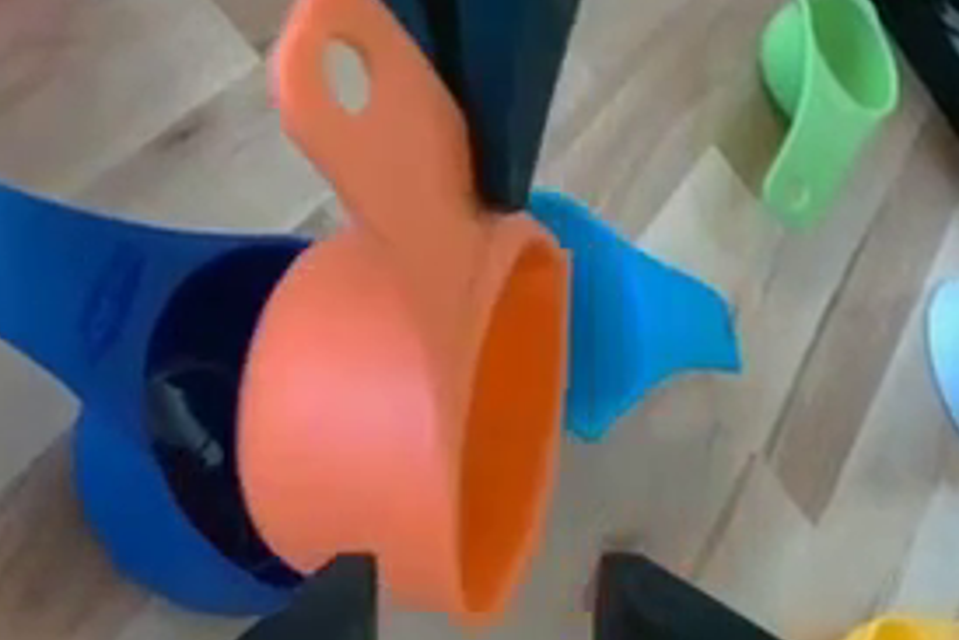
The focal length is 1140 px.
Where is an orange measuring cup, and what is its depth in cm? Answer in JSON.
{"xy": [411, 344], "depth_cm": 18.5}
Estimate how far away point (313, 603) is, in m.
0.093
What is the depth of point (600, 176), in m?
0.425
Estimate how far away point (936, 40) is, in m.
0.596
